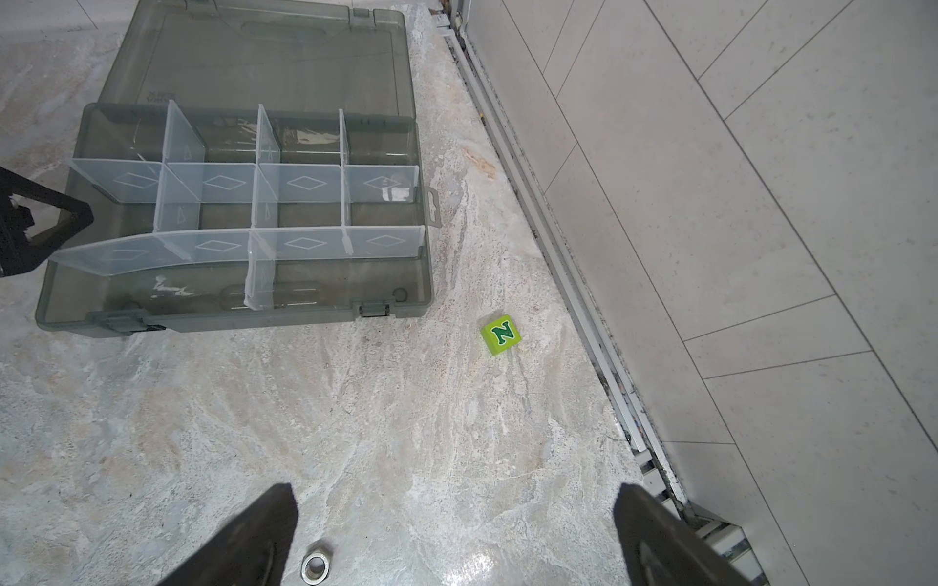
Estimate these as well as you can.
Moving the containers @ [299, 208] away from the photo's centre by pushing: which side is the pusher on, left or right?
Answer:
right
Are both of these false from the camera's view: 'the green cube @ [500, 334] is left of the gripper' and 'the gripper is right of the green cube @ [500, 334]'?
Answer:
yes
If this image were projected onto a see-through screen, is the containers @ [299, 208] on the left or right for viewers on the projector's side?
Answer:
left
